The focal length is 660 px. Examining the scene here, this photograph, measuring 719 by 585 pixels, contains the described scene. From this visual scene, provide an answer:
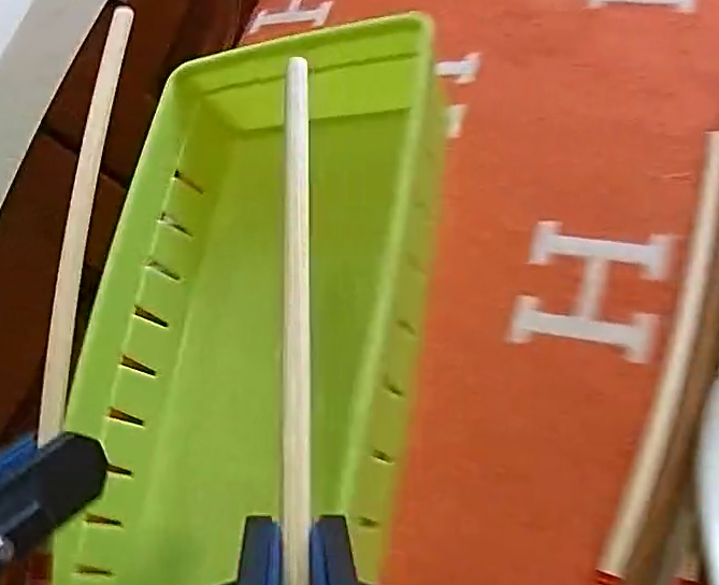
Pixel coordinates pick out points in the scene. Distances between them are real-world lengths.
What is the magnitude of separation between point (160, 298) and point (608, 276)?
169 mm

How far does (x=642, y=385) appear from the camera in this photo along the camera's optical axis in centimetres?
18.7

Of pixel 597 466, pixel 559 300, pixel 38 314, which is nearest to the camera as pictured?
pixel 597 466

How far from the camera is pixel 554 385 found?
19.9 centimetres

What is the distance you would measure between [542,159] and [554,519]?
12.5cm

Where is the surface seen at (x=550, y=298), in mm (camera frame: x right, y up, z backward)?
(63, -1, -210)

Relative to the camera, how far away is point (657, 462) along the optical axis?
0.174 m

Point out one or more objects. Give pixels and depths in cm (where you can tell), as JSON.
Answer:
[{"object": "orange cloth", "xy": [664, 31], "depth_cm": 23.0}, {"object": "matching chopstick", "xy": [295, 267]}, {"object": "tray", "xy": [219, 311], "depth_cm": 26.1}]

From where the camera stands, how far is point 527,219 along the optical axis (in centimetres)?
22.5

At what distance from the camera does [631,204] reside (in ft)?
0.691

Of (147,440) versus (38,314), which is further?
(38,314)

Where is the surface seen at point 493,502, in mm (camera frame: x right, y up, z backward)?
(42, -64, -193)

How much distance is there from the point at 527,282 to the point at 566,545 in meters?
0.086

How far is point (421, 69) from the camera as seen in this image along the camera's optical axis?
8.18 inches

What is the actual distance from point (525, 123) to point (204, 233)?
141mm

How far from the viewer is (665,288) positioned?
0.195 m

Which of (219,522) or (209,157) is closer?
(219,522)

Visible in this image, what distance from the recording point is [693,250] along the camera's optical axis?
19.4 cm
